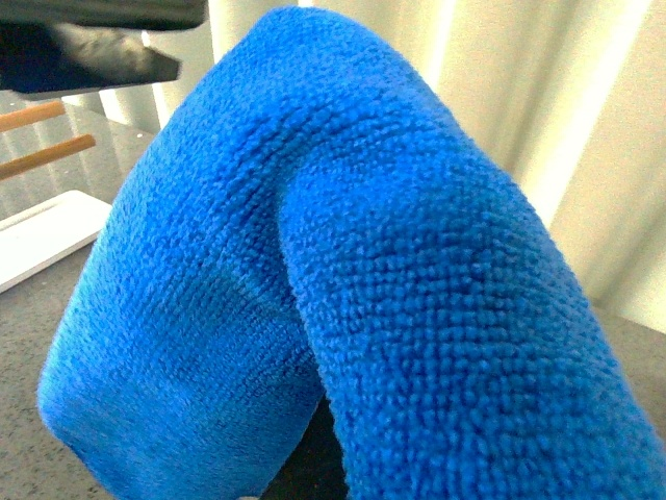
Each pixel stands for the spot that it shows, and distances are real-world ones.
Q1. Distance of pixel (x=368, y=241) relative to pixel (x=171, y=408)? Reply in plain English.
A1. The real-world distance between pixel (x=171, y=408) and pixel (x=368, y=241) is approximately 64 millimetres.

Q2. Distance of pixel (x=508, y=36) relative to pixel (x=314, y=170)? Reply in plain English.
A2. Pixel (x=314, y=170) and pixel (x=508, y=36) sit about 439 millimetres from each other.

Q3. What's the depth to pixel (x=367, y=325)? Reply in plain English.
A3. Along the camera's viewing axis, pixel (x=367, y=325) is 60 millimetres out.

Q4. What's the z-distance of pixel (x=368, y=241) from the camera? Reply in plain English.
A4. The distance from the camera to pixel (x=368, y=241) is 60 millimetres.

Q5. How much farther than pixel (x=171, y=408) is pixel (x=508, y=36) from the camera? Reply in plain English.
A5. Taking pixel (x=171, y=408) as the reference, pixel (x=508, y=36) is farther away by 319 millimetres.

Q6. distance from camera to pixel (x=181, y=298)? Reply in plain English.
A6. Seen from the camera, pixel (x=181, y=298) lies at a depth of 77 millimetres.

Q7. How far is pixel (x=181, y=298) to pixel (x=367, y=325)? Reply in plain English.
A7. Straight-line distance, pixel (x=181, y=298) to pixel (x=367, y=325): 37 millimetres.

